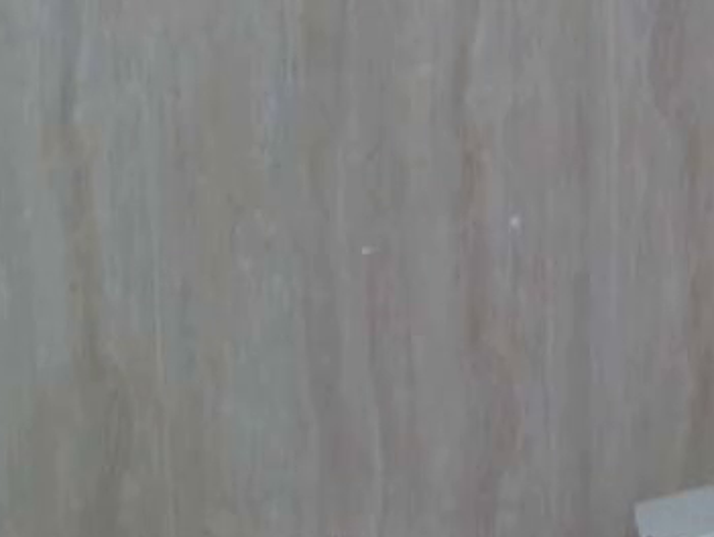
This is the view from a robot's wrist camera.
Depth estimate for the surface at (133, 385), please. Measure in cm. 71.7
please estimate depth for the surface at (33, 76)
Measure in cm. 75.2
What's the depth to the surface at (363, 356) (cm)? 65.7
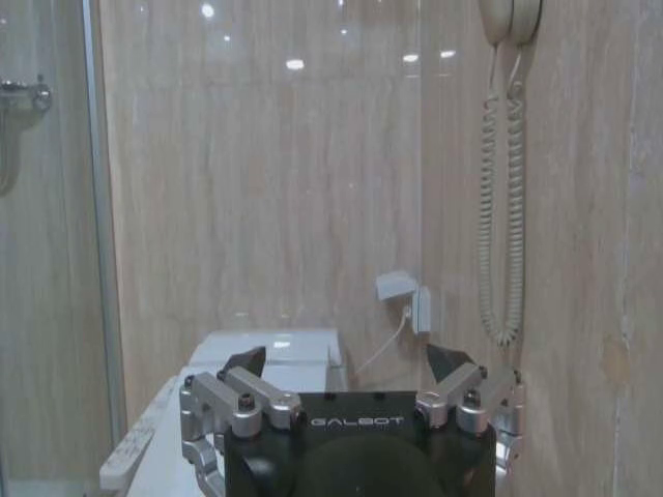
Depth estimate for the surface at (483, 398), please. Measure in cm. 14.4
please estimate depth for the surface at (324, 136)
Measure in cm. 107.8
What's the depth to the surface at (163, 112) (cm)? 112.3
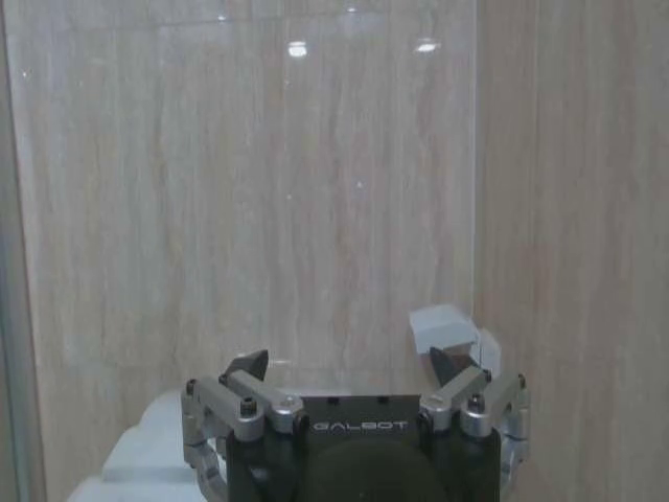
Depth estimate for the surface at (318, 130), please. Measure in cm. 73.1
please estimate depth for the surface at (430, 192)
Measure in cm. 71.7
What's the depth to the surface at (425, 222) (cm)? 72.0
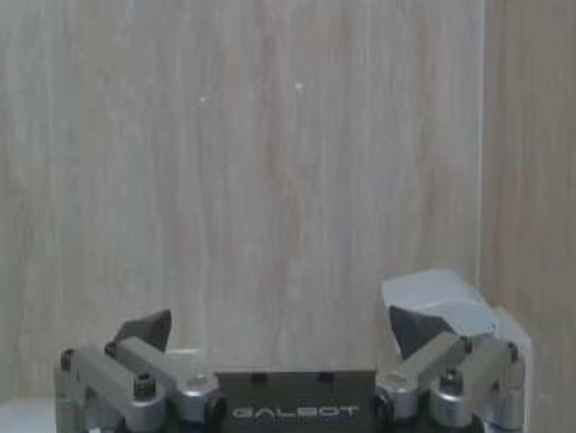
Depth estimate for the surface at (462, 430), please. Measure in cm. 13.8
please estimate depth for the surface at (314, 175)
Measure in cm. 63.6
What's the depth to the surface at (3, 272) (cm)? 67.0
